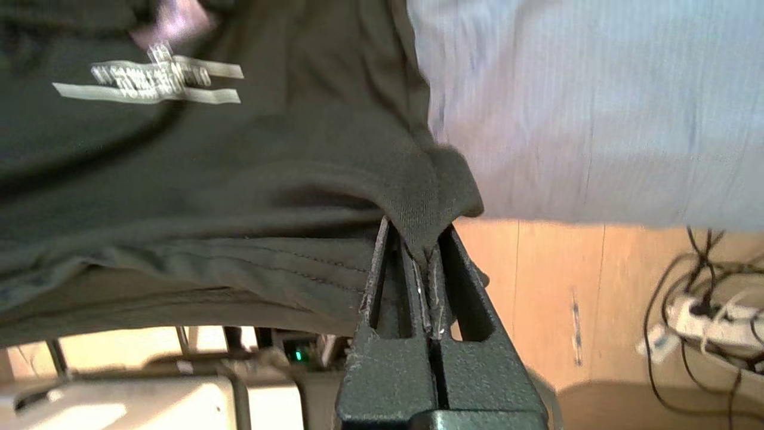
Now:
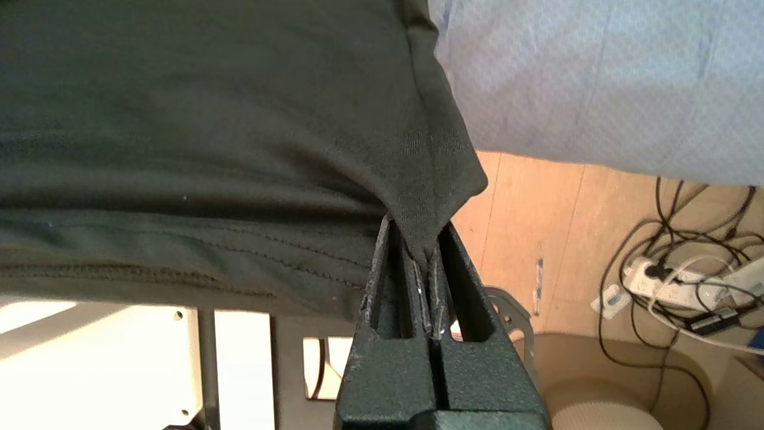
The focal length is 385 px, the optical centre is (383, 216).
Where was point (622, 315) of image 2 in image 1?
[673, 359]
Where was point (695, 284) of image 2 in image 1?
[748, 321]
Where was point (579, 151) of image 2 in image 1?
[587, 218]
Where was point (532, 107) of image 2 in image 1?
[533, 184]
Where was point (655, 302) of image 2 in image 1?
[708, 342]
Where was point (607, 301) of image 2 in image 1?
[654, 344]
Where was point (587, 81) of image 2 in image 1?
[582, 157]
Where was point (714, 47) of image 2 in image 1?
[700, 117]
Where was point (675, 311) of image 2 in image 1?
[733, 351]
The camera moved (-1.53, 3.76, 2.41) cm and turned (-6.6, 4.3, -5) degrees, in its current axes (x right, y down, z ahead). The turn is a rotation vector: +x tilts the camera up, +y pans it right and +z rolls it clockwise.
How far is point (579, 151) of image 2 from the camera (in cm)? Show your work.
Match in image 1: (587, 218)
Lens distortion: small
With the camera's turn undone = (587, 218) rotated by (6.6, -4.3, 5) degrees = (553, 190)
Disparity in y = 190 − 151 = 39 px
Pixels from centre = 190 − 216 = -26 px
Depth = (focal length × move down − pixels from centre × move ahead) / disparity = (385 × 3.76 − (-26) × 2.41) / 39 = (1447.6 − (-62.66)) / 39 = 1510.26 / 39 = 38.7 cm
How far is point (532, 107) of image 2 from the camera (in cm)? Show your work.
Match in image 1: (533, 184)
Lens distortion: small
With the camera's turn undone = (533, 184) rotated by (6.6, -4.3, 5) degrees = (507, 152)
Disparity in y = 152 − 107 = 45 px
Pixels from centre = 152 − 216 = -64 px
Depth = (focal length × move down − pixels from centre × move ahead) / disparity = (385 × 3.76 − (-64) × 2.41) / 45 = (1447.6 − (-154.24)) / 45 = 1601.84 / 45 = 35.6 cm
